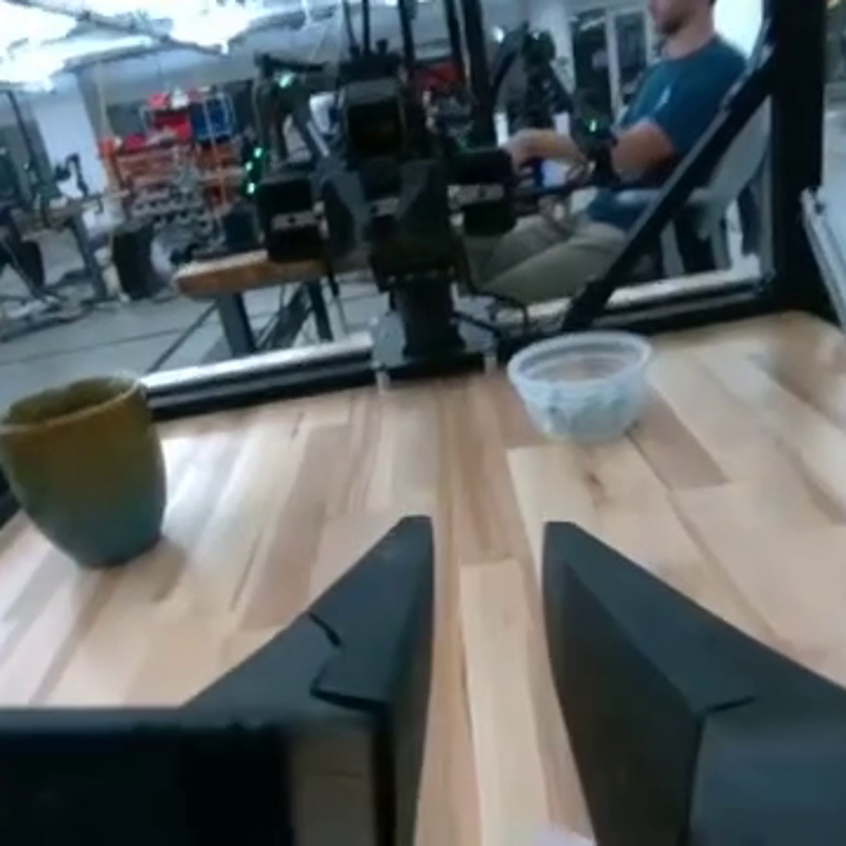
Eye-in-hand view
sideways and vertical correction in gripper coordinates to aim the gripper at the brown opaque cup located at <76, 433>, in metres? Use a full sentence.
To center the brown opaque cup located at <76, 433> on the tool axis, the gripper moves 0.233 m to the left and 0.110 m down.
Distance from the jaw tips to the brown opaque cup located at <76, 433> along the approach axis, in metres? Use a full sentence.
In the gripper's forward direction, the gap from the tips to the brown opaque cup located at <76, 433> measures 0.349 m.
